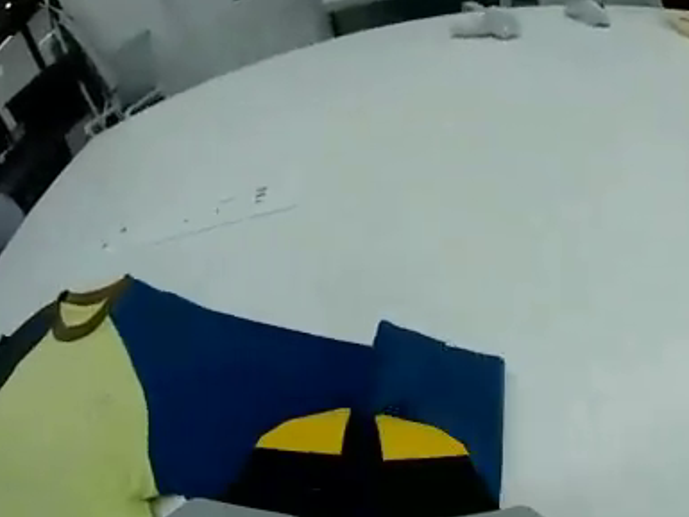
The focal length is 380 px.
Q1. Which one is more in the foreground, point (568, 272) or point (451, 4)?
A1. Between point (568, 272) and point (451, 4), the one more in the foreground is point (568, 272).

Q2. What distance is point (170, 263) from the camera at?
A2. The z-distance from the camera to point (170, 263) is 0.35 m.

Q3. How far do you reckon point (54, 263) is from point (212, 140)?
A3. From point (54, 263) to point (212, 140) it is 0.31 m.

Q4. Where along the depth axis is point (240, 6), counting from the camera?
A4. Point (240, 6) is at a depth of 1.97 m.

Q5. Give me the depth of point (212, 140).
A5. Point (212, 140) is at a depth of 0.53 m.

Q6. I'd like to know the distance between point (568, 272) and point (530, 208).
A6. The segment joining point (568, 272) and point (530, 208) has a length of 0.07 m.

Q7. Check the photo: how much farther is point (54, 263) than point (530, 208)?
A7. Relative to the camera, point (54, 263) is deeper than point (530, 208) by 0.18 m.

